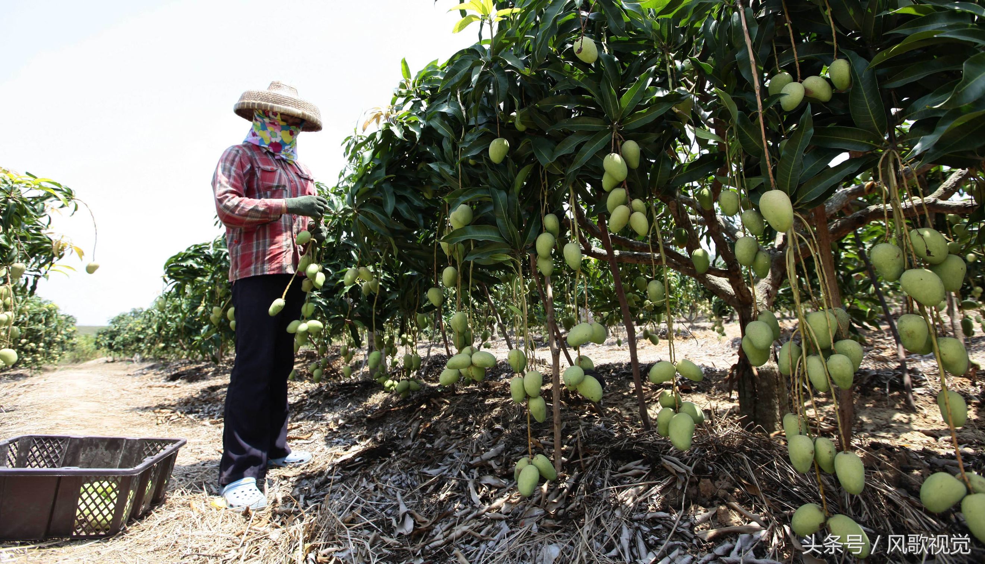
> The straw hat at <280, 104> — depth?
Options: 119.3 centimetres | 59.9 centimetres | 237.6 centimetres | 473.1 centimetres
237.6 centimetres
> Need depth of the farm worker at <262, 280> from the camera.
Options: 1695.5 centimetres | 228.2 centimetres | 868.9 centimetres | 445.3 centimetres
228.2 centimetres
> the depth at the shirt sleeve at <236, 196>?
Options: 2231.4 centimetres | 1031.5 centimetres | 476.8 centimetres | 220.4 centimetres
220.4 centimetres
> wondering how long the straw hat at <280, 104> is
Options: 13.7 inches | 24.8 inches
13.7 inches
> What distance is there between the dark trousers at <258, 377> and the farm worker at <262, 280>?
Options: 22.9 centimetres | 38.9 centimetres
38.9 centimetres
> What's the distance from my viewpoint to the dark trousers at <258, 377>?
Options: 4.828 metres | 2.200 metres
2.200 metres
